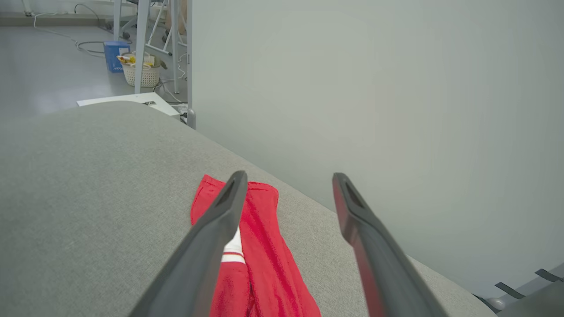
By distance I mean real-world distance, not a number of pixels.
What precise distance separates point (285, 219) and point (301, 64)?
0.40 m

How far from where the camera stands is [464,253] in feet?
1.75

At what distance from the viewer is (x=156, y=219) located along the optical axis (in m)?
0.34

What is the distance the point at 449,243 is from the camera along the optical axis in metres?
0.54

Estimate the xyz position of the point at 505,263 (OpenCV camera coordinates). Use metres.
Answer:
(0.535, 0.251, 0.487)

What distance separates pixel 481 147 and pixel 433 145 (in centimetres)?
8.5

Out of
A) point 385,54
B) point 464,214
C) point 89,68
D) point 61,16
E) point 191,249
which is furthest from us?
point 61,16

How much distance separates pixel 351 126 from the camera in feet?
1.84

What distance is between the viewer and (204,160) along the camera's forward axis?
49.3 centimetres

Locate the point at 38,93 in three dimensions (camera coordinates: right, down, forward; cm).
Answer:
(-138.2, -36.9, 116.0)

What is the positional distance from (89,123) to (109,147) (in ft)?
0.40

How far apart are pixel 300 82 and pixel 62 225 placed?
1.835 feet

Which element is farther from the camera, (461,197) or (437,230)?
(437,230)

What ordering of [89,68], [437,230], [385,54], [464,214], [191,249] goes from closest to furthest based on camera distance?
[191,249] → [385,54] → [464,214] → [437,230] → [89,68]

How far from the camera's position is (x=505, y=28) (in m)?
0.34

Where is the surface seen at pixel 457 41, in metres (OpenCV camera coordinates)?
(0.321, -0.213, 0.380)

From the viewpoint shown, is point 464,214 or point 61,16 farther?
point 61,16

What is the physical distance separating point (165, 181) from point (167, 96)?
1290 mm

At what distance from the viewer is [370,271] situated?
6.5cm

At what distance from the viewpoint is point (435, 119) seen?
1.484 feet

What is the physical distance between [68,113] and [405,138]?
0.83 meters

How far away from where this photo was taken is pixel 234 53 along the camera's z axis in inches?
26.41

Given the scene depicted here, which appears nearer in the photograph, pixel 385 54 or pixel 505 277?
pixel 385 54
